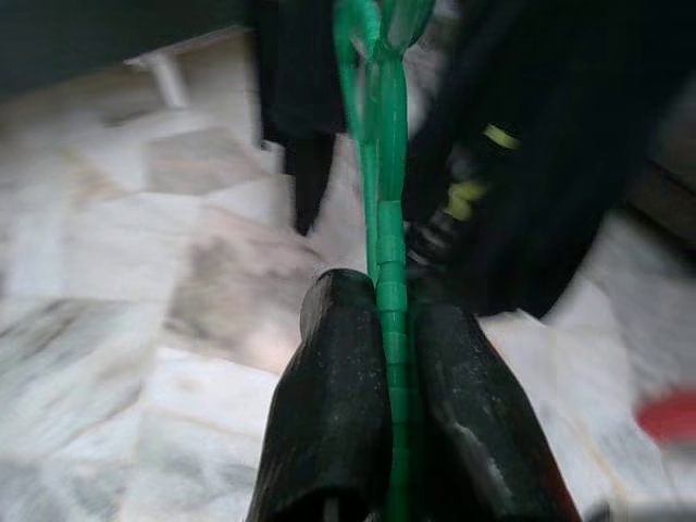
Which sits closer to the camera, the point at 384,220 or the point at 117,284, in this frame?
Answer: the point at 384,220
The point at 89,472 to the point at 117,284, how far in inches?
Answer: 14.1 inches
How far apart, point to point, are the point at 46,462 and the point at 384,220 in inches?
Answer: 35.3 inches
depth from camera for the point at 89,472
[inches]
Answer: 28.4 inches
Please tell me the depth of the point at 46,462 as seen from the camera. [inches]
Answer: 28.8 inches
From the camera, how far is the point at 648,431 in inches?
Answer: 31.5 inches
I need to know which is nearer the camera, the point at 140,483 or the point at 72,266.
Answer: the point at 140,483
